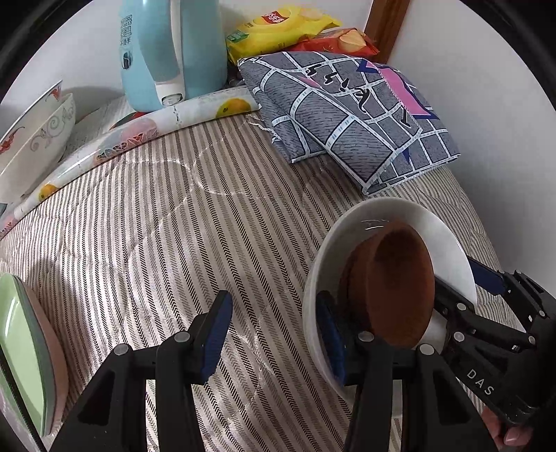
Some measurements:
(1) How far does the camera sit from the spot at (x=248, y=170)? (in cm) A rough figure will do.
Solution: Around 18 centimetres.
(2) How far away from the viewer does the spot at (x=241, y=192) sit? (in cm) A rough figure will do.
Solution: Its depth is about 17 centimetres.
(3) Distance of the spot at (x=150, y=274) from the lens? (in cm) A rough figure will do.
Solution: It's roughly 13 centimetres from the lens.
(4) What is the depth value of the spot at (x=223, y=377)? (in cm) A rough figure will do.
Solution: The camera is 11 centimetres from the spot at (x=223, y=377).
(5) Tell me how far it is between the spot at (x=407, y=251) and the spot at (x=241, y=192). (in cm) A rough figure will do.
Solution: 13 centimetres or so.
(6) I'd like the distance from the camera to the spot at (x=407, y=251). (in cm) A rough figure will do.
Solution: Roughly 11 centimetres from the viewpoint.
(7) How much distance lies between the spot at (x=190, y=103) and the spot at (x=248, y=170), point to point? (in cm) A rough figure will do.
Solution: roughly 10 centimetres
